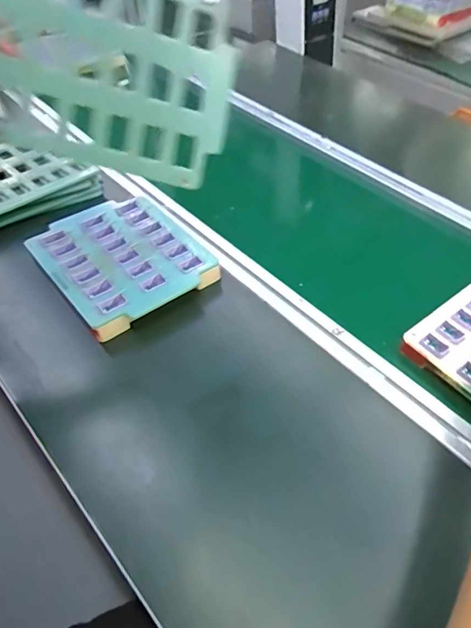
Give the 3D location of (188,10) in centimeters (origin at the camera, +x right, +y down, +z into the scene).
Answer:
(-4.0, -27.6, 42.4)

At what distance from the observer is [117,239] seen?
24.33 inches

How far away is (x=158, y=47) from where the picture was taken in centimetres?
43.9

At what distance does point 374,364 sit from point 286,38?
1027 mm

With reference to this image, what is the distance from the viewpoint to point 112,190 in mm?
784

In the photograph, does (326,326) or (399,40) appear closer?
(326,326)

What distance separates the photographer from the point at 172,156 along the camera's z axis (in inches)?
18.41

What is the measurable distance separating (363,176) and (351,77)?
69.4 centimetres

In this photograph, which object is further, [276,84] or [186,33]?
[276,84]

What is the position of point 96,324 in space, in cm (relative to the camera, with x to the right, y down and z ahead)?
(-15.4, 1.5, 52.1)

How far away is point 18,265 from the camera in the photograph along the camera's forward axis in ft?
2.14

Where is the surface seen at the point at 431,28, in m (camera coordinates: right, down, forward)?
(0.522, -0.749, 1.132)

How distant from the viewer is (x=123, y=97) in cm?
44.4

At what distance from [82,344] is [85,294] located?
69 mm

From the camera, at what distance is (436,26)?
44.54 inches

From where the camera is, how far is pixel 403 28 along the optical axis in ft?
3.83

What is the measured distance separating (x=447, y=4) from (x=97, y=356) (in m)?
1.31

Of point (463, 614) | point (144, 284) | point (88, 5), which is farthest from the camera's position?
point (144, 284)

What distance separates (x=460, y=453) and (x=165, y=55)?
48.7 centimetres

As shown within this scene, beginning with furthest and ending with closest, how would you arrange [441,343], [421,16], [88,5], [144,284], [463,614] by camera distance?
1. [421,16]
2. [144,284]
3. [441,343]
4. [88,5]
5. [463,614]

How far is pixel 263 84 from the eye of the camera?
128.7 centimetres

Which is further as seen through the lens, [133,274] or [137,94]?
[133,274]

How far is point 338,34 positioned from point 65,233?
102.4 cm
